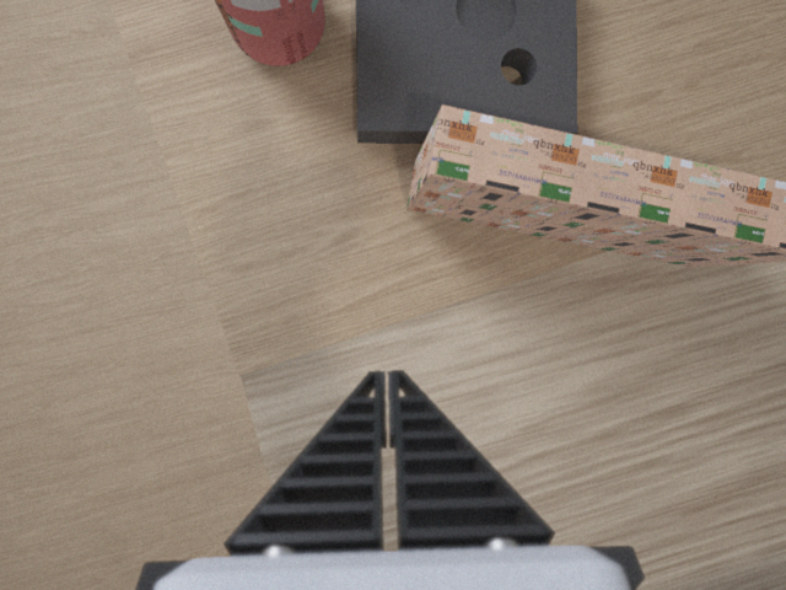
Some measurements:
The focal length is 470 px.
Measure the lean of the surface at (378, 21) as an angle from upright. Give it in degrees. 90
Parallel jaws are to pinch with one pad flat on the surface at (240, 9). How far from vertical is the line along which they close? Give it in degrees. 90
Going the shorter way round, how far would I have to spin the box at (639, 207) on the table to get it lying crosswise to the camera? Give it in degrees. 11
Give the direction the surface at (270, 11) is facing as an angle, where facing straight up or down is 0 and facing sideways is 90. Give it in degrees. 90
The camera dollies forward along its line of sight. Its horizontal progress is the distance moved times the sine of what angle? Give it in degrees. 5
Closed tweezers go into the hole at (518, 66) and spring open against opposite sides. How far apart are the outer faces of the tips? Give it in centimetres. 2.8
